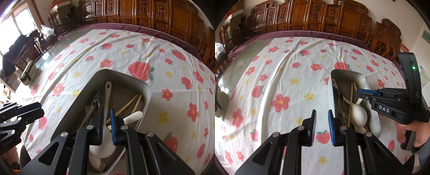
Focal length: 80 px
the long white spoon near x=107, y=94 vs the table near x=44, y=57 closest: long white spoon
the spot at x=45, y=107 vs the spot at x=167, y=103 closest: spot at x=167, y=103
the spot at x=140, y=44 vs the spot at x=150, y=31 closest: spot at x=140, y=44
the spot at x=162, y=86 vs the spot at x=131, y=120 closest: spot at x=131, y=120
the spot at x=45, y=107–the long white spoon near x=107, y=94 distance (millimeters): 218
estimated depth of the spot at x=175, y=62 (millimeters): 222
